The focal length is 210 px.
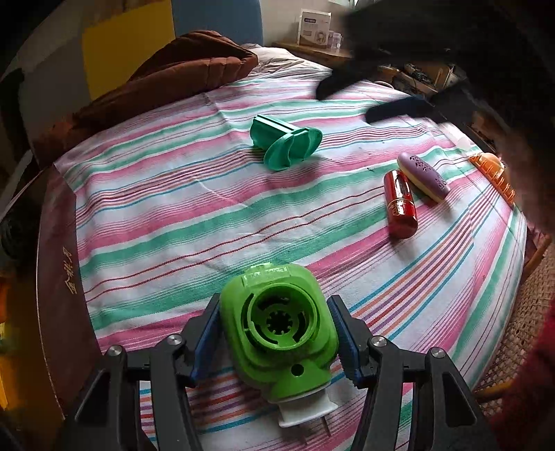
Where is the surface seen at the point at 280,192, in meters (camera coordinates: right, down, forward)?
(0.004, -0.041, 0.173)

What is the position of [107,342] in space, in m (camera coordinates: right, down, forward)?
(-0.109, 0.065, 0.093)

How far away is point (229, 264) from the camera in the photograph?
0.135 metres

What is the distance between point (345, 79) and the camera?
0.332ft

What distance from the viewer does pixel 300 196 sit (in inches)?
6.79

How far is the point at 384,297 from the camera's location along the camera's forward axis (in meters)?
0.127

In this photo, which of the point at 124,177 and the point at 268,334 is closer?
the point at 268,334

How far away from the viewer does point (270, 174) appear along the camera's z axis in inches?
7.30

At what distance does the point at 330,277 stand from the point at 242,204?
86 mm

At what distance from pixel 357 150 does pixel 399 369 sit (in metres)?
0.232

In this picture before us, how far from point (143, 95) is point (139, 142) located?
0.128 m

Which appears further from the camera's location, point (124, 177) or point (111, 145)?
point (111, 145)

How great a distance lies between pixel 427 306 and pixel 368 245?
6.7cm

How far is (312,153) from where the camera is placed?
8.13 inches

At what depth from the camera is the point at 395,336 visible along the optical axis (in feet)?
0.367

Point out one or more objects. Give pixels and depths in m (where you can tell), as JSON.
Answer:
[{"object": "rumpled brown quilted blanket", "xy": [167, 79], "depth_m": 0.242}, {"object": "cluttered wooden bedside cabinet", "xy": [312, 52]}, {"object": "white cardboard product box", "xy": [315, 27]}]

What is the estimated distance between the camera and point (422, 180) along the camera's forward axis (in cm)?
17.8

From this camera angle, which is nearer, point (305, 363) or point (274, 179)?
point (305, 363)
